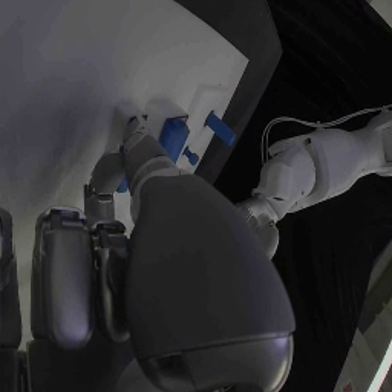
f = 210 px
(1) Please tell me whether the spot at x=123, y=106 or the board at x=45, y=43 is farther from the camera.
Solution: the spot at x=123, y=106
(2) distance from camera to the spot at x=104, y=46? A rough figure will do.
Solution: roughly 9cm
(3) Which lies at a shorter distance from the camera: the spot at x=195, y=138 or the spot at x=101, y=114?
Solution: the spot at x=101, y=114
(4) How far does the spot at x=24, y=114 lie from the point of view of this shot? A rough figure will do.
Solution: roughly 7cm
